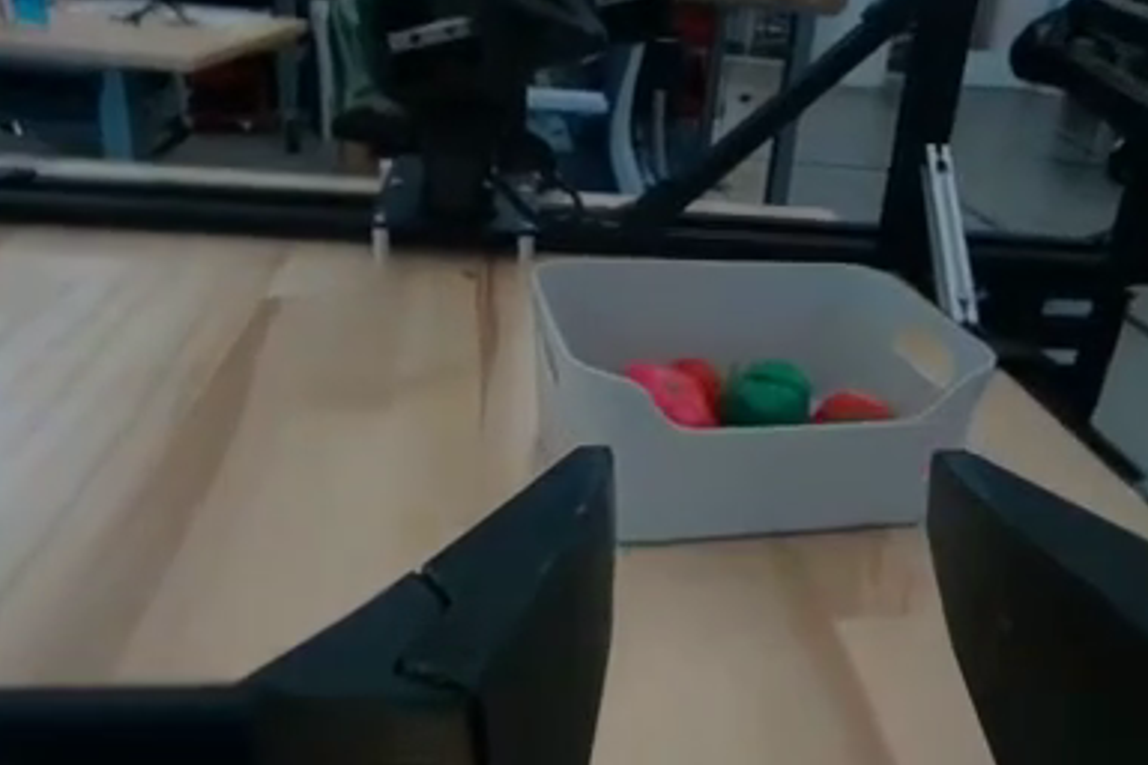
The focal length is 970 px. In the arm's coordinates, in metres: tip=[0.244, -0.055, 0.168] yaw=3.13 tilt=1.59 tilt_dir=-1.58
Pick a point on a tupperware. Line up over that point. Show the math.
Tupperware: pixel (751, 479)
Going straight down, the gripper lands: below the picture
Error right in the picture ≈ 0.033 m
Error up in the picture ≈ 0.270 m
Picture right, in the arm's axes = (cos(yaw), sin(yaw)) = (cos(3.13), sin(3.13)) = (-1.000, 0.012)
Picture up, in the arm's axes = (-sin(yaw), cos(yaw)) = (-0.012, -1.000)
Move = error right × picture right + error up × picture up = 0.033 × (-1.000, 0.012) + 0.270 × (-0.012, -1.000) = (-0.036, -0.270) m
Goal = tip + move = (0.244, -0.055) + (-0.036, -0.270) = (0.208, -0.325) m
Distance to move = √((-0.036)² + (-0.270)²) = 0.272 m
Lined up already (within 0.02 m)? 0.272 ≥ 0.02, so no
